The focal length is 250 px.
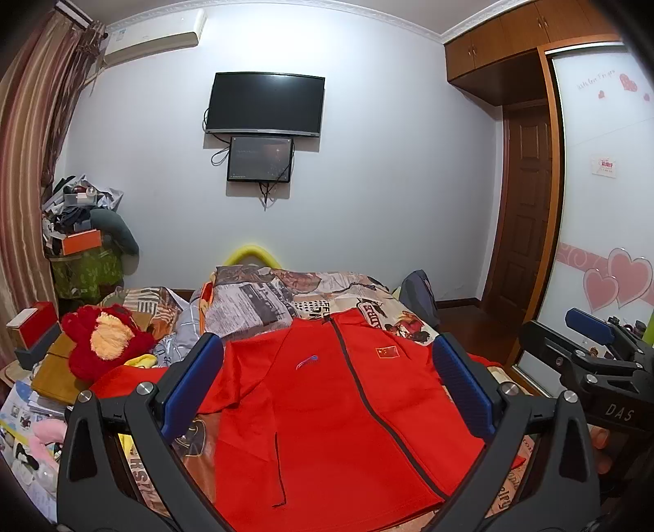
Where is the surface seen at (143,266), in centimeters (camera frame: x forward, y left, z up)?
(140.7, 128.2, -1.8)

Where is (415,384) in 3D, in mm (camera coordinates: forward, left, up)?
(463, -186, -255)

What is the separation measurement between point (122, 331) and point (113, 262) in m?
1.14

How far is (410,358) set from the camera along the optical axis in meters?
0.58

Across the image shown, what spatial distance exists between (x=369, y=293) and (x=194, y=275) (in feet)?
3.98

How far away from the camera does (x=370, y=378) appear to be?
491mm

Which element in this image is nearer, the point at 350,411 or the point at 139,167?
the point at 350,411

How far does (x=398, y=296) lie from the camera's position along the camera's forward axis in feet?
5.87

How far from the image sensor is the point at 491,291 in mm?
1977

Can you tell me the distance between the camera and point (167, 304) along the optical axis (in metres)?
0.92

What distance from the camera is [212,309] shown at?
2.205 feet

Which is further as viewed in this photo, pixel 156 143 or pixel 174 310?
pixel 156 143

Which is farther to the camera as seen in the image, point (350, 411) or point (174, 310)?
point (174, 310)

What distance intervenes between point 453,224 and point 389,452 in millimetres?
1969

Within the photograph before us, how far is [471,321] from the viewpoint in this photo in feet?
6.12

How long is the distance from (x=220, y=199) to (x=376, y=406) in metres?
1.44

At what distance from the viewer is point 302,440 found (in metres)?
0.31
